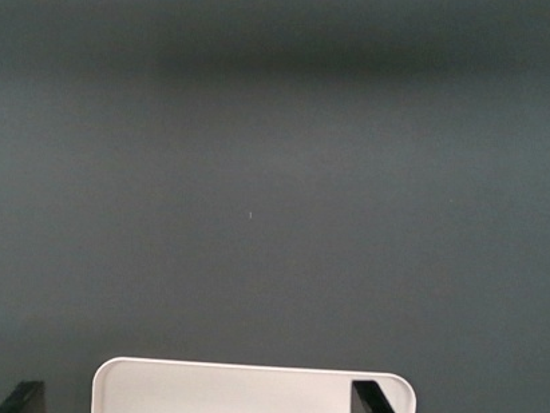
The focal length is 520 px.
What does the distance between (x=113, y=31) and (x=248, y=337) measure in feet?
1.259

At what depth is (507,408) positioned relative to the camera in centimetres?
62.7

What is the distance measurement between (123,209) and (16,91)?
0.596 feet

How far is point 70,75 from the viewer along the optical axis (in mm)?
569

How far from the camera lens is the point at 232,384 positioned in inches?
23.25

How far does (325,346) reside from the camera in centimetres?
60.4

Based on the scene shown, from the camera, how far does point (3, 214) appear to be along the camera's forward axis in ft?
1.848

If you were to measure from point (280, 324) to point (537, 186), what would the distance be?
1.111ft

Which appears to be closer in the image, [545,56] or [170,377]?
[170,377]

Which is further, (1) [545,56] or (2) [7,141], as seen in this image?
(1) [545,56]

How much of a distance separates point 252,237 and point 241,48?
0.216 m

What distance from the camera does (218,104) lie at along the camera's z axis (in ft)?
1.926

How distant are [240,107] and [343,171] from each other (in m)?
0.139

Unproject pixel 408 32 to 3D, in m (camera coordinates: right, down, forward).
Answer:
(0.152, -0.199, 0.608)

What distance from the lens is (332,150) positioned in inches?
23.69

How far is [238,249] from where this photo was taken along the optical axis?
0.592 metres

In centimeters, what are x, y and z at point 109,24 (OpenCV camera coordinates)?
(-18.9, -20.7, 57.2)

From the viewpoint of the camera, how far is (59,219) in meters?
0.570

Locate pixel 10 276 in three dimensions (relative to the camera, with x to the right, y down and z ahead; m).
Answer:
(-0.305, 0.080, 0.565)

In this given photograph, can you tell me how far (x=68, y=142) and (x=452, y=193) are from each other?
1.462 feet

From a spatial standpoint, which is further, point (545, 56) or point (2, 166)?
point (545, 56)
